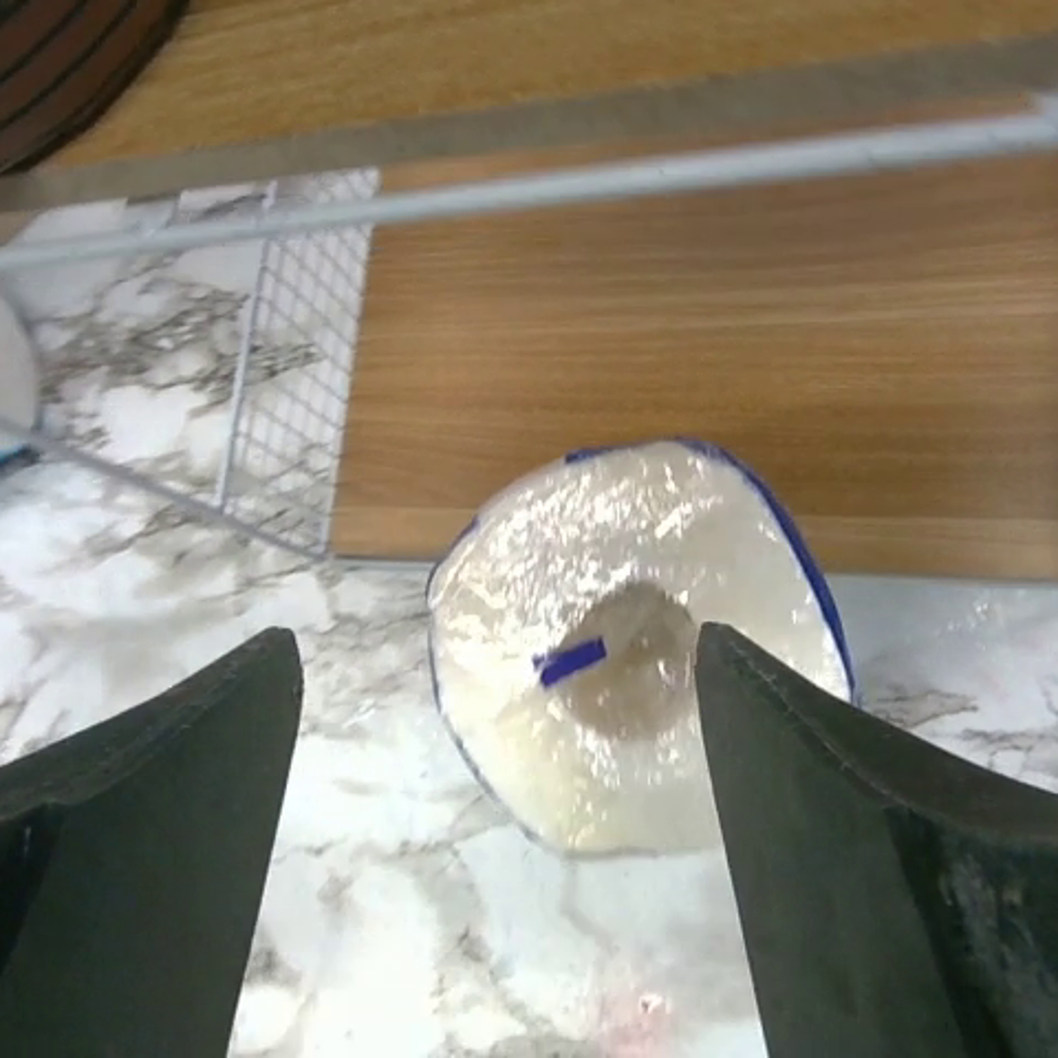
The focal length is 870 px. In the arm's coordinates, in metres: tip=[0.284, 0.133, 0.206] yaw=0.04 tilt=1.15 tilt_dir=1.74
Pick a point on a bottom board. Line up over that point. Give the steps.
Bottom board: at (880, 336)
Where the gripper would land: (597, 685)
Offset right in the picture ≈ 0.089 m
Offset up in the picture ≈ 0.133 m
Picture right, in the arm's axes = (cos(yaw), sin(yaw)) = (cos(0.04), sin(0.04)) = (0.999, 0.040)
Picture up, in the arm's axes = (-sin(yaw), cos(yaw)) = (-0.040, 0.999)
Move = offset right × picture right + offset up × picture up = 0.089 × (0.999, 0.040) + 0.133 × (-0.040, 0.999) = (0.084, 0.136) m
New position = tip + move = (0.284, 0.133) + (0.084, 0.136) = (0.368, 0.269) m
Distance to move = √(0.084² + 0.136²) = 0.160 m
Lined up before the move (within 0.02 m)? 0.160 ≥ 0.02, so no
